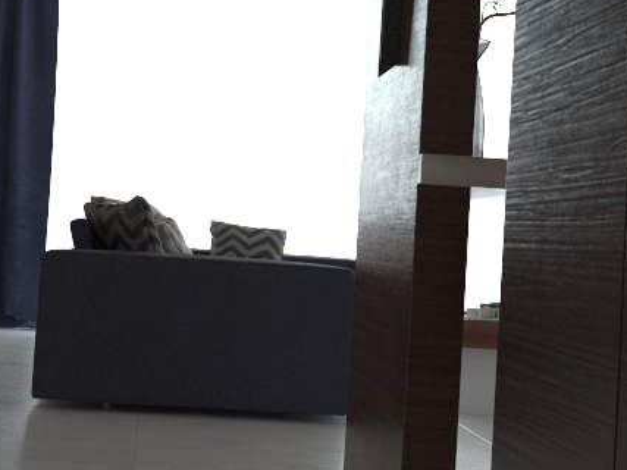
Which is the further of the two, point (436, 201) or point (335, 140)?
point (335, 140)

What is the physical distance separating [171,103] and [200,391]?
3575 millimetres

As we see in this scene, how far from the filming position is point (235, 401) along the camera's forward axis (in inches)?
163

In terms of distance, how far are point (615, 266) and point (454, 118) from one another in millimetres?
1164

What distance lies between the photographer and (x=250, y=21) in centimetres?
752

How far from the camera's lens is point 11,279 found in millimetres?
7247

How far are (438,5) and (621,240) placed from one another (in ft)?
4.06

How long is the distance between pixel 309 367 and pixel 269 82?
3.61m

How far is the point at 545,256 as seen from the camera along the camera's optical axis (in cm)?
172

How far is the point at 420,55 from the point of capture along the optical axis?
2.63m

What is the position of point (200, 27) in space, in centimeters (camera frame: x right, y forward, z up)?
(-65, 740, 120)

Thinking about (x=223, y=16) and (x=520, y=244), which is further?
(x=223, y=16)

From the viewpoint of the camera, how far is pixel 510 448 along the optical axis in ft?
6.03

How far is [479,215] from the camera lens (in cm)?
764

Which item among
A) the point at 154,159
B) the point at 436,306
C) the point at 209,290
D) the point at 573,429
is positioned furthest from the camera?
the point at 154,159

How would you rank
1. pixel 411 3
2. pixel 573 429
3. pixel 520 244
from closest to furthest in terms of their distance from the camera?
1. pixel 573 429
2. pixel 520 244
3. pixel 411 3

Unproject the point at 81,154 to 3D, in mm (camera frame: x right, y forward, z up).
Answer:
(-1326, 7340, 458)

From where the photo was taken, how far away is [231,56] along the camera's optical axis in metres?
7.46

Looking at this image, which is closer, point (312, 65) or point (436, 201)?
point (436, 201)

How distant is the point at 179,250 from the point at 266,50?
10.7ft

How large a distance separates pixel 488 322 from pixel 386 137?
6.00ft

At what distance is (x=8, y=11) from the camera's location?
7.30m

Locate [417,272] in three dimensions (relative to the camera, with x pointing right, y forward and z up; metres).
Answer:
(0.20, 2.58, -0.07)
